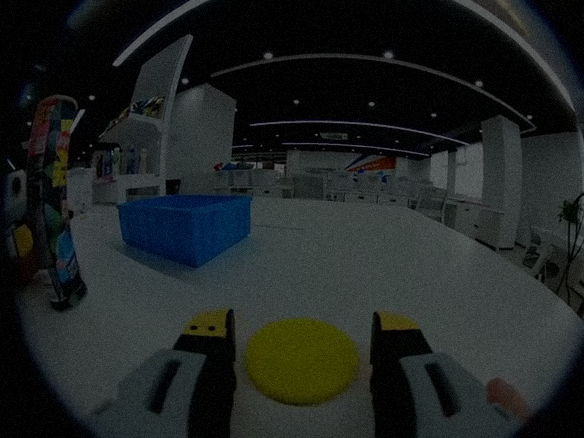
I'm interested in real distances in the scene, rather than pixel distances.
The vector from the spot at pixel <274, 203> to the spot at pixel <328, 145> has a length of 496.4 cm.
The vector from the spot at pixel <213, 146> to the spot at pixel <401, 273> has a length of 346.7 cm.
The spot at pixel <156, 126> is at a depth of 87.2 cm.
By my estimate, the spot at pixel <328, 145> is 525.9 cm from the camera.
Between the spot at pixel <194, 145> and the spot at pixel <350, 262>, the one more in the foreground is the spot at pixel <350, 262>.
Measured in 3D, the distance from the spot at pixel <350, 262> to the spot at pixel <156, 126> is 136.3 cm.
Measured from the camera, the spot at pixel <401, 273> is 22.3 cm away.
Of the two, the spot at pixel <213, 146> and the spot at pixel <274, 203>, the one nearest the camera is the spot at pixel <274, 203>.
